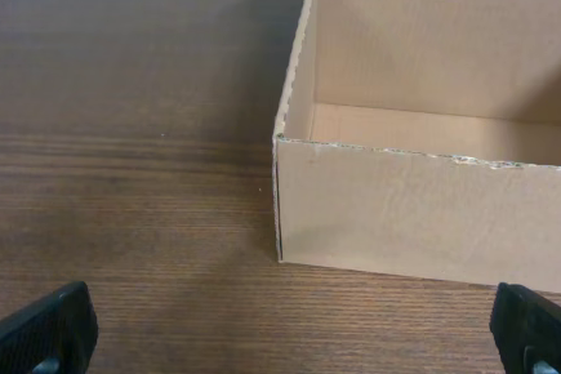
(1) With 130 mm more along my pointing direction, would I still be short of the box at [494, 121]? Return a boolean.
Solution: True
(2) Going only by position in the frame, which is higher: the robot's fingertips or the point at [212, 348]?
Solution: The robot's fingertips
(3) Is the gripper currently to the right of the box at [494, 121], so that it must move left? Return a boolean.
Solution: False
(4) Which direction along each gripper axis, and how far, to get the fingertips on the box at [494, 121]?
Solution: Right by 143 mm; down by 36 mm; forward by 216 mm
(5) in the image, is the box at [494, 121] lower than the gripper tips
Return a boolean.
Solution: False
